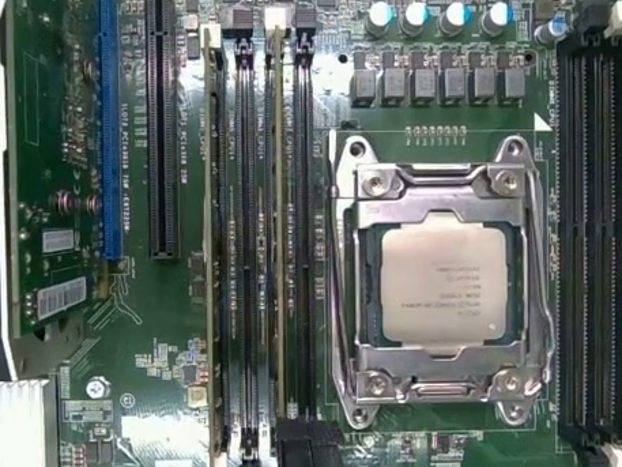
Operator: Work out how far the processor at (445, 287) is from the camera's viewpoint. Round it. Say it as you would aloud.
Robot: Nineteen centimetres
Operator: How far back from the lens is the surface at (170, 260)? Round it. Say it as you would aloud.
Robot: Nineteen centimetres
Operator: What's the distance to the surface at (569, 33) from the camera position? Round it. Say it as you would aloud.
Robot: Nineteen centimetres
